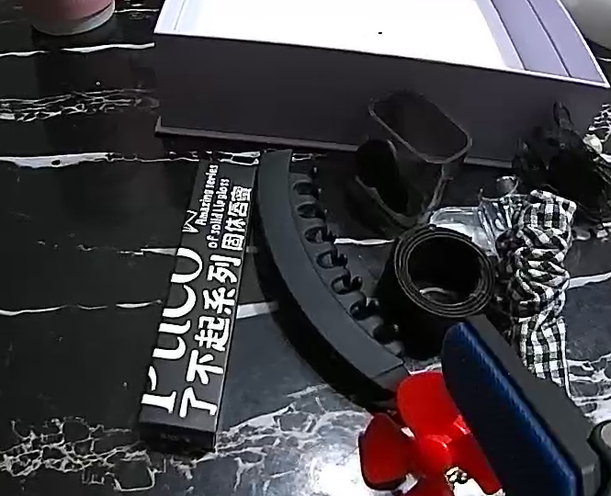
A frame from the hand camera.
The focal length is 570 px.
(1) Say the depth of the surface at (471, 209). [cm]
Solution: 26.4 cm
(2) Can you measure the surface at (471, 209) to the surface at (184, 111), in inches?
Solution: 5.8 in
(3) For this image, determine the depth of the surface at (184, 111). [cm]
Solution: 26.1 cm
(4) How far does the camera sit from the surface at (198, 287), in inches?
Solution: 7.9 in
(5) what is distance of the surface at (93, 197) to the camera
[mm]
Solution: 243 mm
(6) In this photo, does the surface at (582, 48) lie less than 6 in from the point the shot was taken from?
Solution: no
